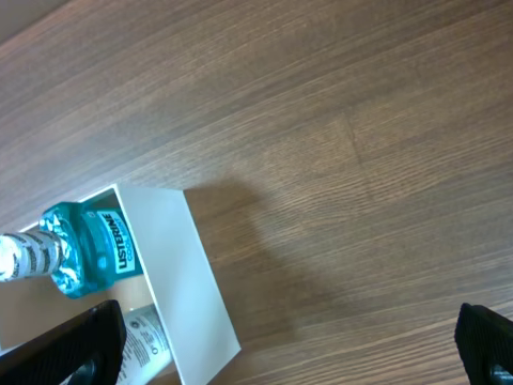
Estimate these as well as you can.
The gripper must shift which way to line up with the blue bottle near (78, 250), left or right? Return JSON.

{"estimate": "left"}

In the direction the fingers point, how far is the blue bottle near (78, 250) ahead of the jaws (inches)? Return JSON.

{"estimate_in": 5.7}

